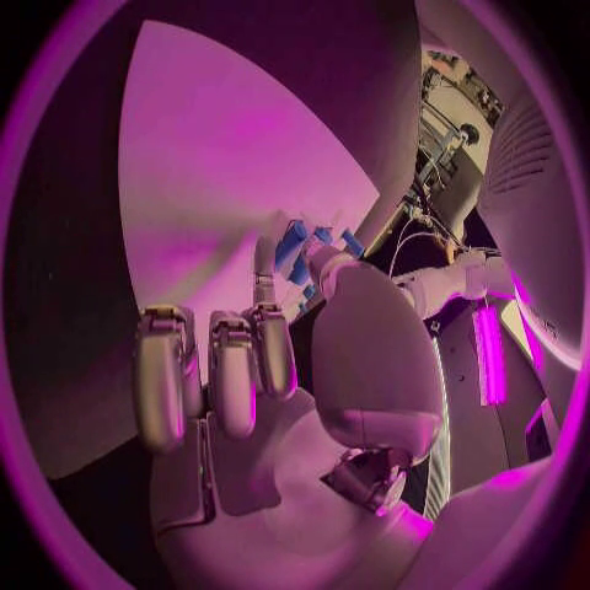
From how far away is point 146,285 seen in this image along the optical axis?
81 millimetres

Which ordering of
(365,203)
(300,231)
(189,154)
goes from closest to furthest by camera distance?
(189,154) < (300,231) < (365,203)

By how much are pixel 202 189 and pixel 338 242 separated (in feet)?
0.865

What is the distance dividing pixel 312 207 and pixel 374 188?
0.561ft

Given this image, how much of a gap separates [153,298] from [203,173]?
0.074 metres

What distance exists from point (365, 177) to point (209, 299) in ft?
0.762

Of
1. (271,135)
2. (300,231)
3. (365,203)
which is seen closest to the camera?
(271,135)

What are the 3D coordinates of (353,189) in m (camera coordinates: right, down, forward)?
(0.085, -0.113, 0.198)

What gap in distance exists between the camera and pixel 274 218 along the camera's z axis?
13.4cm

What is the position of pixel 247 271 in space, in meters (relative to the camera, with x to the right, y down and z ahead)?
(-0.041, -0.018, 0.157)

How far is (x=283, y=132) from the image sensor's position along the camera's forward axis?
0.083 metres

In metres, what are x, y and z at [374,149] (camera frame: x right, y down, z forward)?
(0.106, -0.147, 0.164)

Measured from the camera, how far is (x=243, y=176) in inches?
3.46

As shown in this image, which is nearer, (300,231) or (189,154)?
(189,154)

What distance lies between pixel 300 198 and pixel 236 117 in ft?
0.284

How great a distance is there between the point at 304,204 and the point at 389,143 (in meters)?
0.168

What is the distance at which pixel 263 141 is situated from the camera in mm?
80

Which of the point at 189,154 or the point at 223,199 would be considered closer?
the point at 189,154

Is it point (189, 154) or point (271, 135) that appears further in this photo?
point (271, 135)

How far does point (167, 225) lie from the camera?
7.2 cm

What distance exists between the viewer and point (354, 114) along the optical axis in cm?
10.5

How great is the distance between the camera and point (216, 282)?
0.439 ft

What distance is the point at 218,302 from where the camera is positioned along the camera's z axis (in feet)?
0.506
